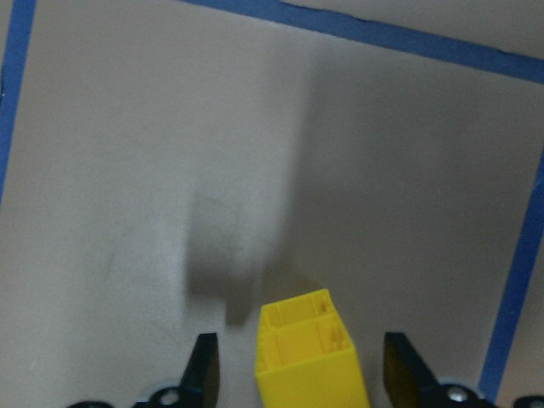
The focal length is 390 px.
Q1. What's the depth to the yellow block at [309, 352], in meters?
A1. 0.128 metres

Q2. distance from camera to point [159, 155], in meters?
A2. 0.177 metres

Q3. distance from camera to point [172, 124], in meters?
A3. 0.176 metres

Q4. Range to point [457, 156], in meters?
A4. 0.176 metres

